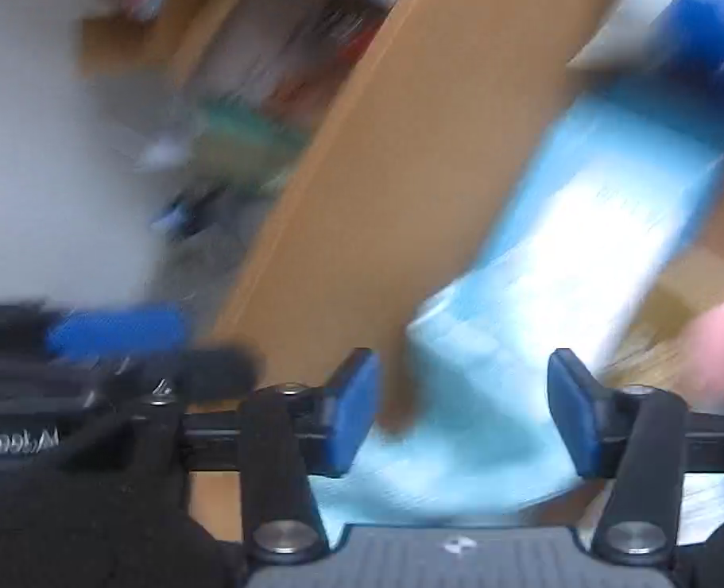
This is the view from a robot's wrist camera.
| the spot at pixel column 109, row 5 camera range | 103.1 cm |
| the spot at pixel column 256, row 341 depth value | 19.6 cm |
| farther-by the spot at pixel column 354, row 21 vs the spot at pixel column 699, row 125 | 66.8 cm |
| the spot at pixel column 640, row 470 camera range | 7.0 cm |
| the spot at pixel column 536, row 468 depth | 20.3 cm |
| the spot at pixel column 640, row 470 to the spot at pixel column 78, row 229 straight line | 147.9 cm |
